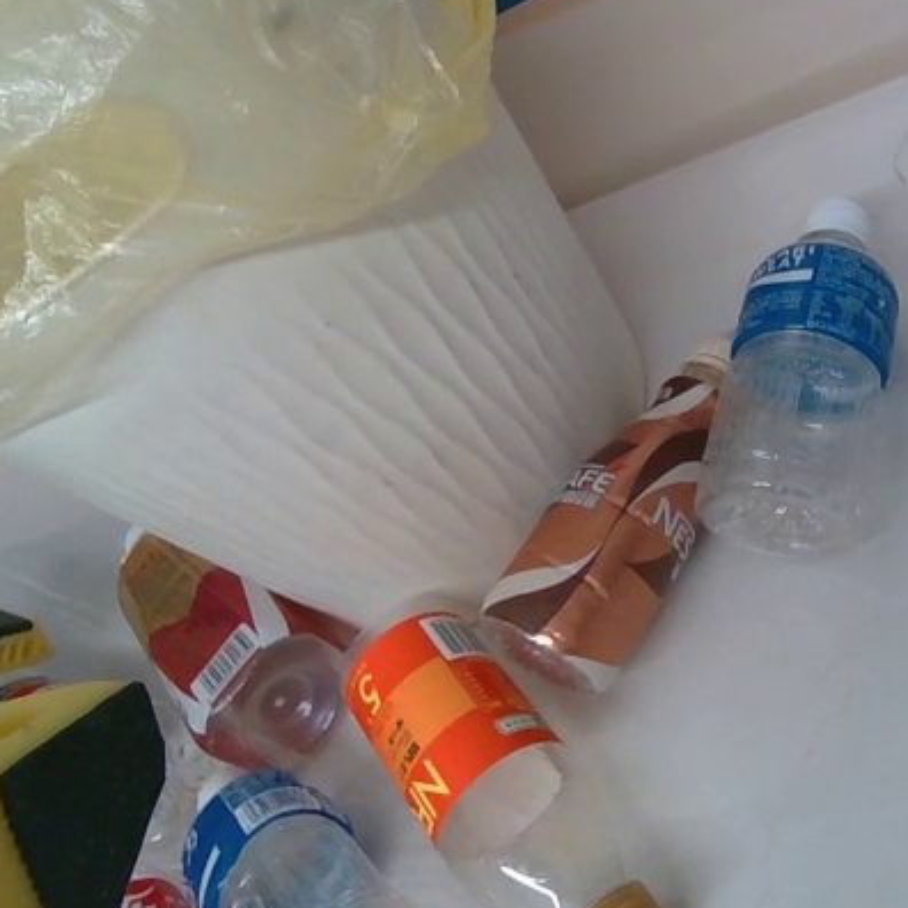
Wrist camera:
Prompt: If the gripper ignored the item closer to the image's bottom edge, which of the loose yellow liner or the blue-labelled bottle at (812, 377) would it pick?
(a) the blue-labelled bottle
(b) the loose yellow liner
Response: (b) the loose yellow liner

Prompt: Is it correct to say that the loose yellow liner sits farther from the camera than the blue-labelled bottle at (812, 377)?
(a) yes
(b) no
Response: (b) no

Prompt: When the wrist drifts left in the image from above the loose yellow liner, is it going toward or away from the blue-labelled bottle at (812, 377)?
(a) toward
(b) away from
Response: (b) away from

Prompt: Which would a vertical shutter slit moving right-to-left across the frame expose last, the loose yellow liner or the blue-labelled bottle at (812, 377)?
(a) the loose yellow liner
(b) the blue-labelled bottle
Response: (a) the loose yellow liner

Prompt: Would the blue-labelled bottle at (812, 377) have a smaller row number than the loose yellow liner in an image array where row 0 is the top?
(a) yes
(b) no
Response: (b) no

